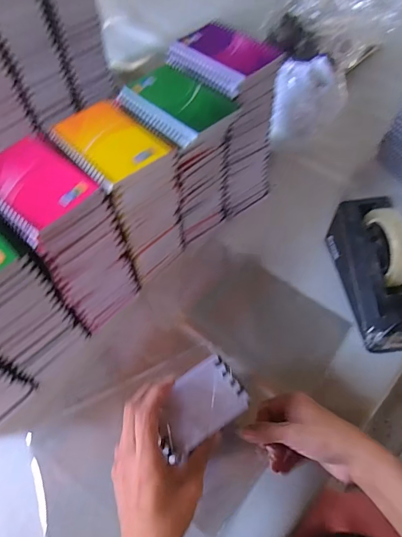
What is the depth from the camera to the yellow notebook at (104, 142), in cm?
42.9
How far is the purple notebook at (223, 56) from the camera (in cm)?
49.2
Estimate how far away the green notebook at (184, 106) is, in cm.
46.1
